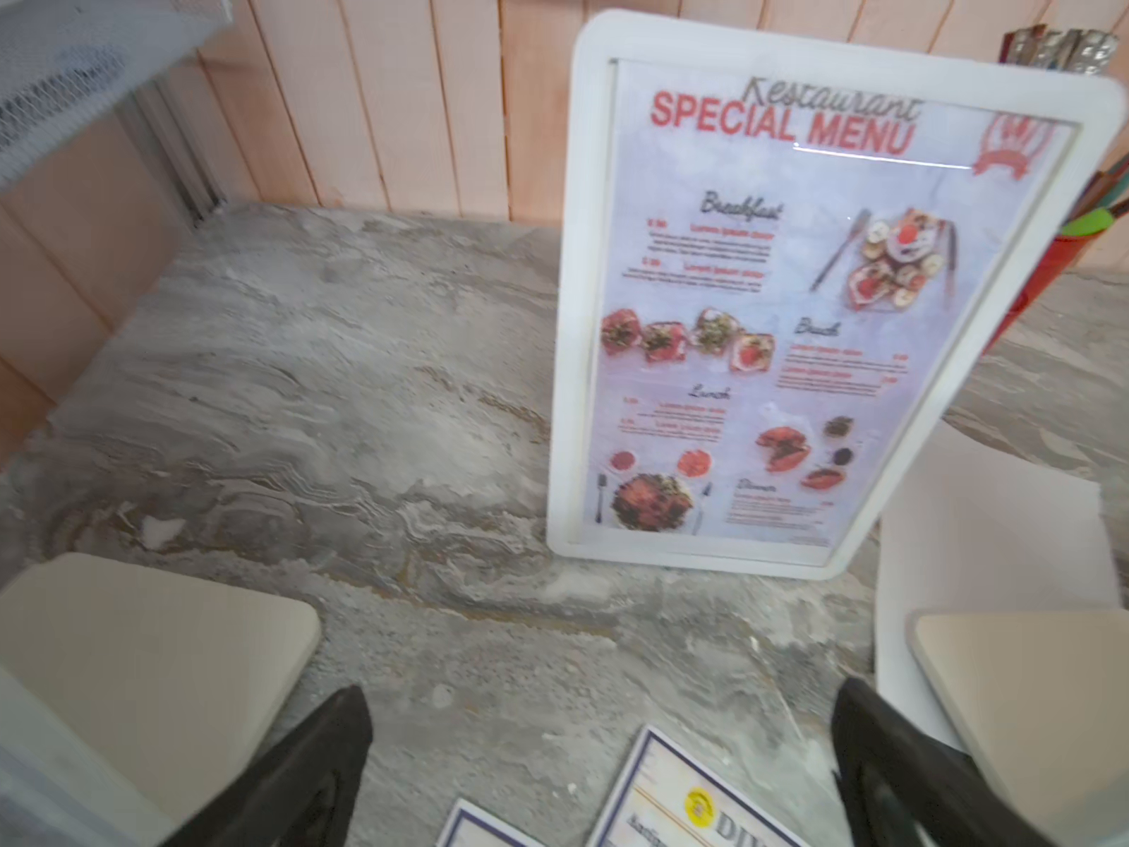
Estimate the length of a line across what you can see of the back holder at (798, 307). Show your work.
True span: about 21.8 cm
Edges: (784, 577), (855, 47)
Apparent span = sqrt((855 - 784)^2 + (577 - 47)^2) = 535 px
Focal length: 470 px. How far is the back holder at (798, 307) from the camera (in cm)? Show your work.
Depth = focal length * true span / apparent span = 470 * 21.8 / 535 = 19.2 cm
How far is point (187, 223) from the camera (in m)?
0.400
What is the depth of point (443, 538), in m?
0.261
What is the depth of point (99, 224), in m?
0.375
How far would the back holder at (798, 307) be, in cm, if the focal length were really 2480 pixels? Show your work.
Depth = focal length * true span / apparent span = 2480 * 21.8 / 535 = 101.1 cm
